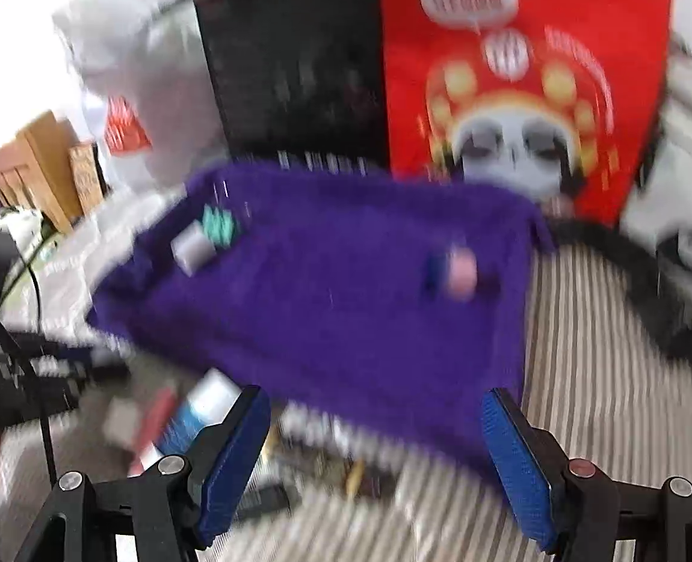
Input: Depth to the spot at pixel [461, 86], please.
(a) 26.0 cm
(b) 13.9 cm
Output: a
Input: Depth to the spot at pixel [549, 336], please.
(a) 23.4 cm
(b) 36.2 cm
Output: a
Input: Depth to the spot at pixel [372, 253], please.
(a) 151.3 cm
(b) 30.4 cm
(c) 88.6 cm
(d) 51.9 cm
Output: b
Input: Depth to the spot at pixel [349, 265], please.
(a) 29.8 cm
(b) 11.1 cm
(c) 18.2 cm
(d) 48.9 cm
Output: a
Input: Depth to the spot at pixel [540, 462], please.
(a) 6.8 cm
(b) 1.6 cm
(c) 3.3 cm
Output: a
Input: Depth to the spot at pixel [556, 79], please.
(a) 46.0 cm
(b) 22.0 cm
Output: b
